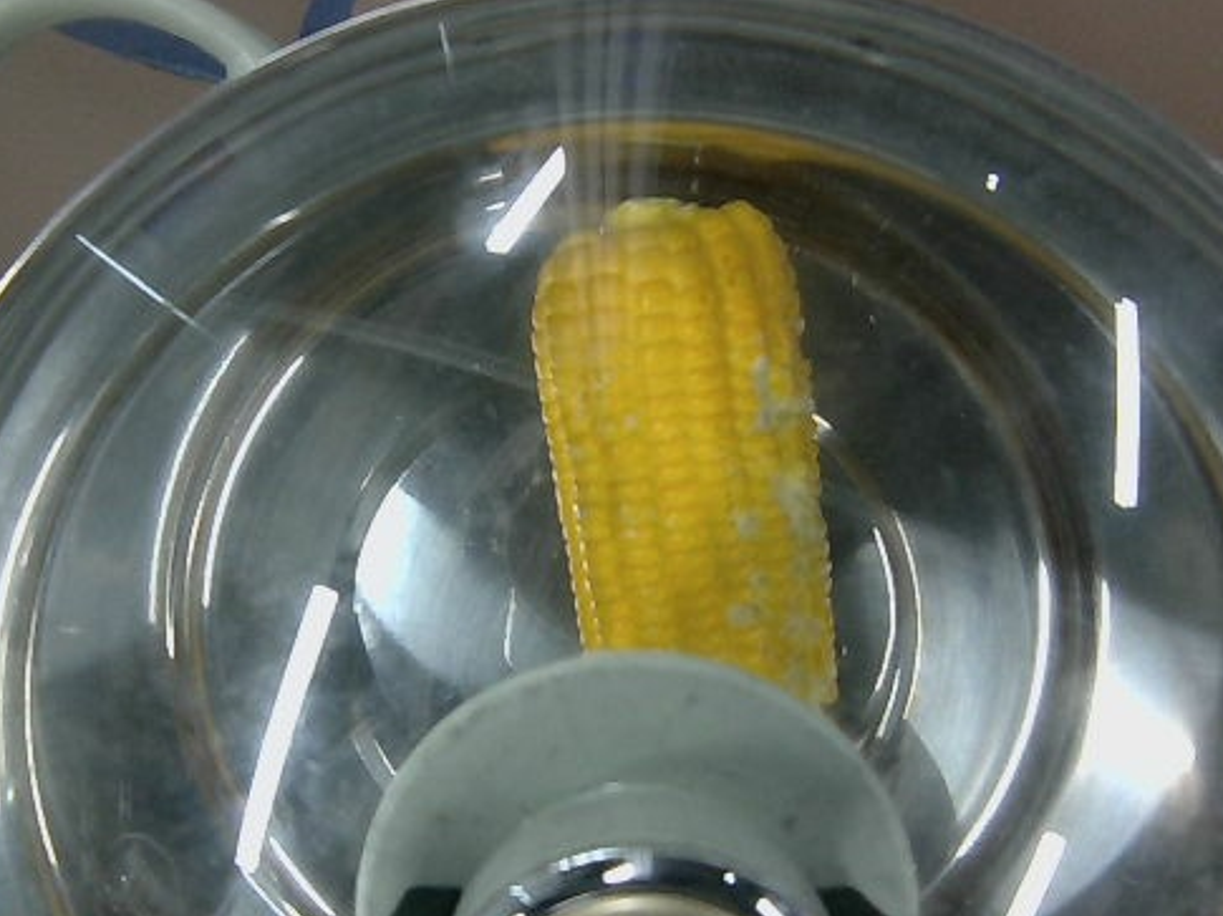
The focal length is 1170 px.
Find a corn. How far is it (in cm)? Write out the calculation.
Location: (674, 377)
Endpoints: (552, 470), (815, 442)
Size in the image = sqrt((815 - 552)^2 + (470 - 442)^2) = 264 px
Physical size: about 4.9 cm
Distance from the camera = focal length * physical size / size in the image = 1170 * 4.9 / 264 = 21.7 cm
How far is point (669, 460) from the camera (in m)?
0.211
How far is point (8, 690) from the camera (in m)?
0.188
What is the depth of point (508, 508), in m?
0.271
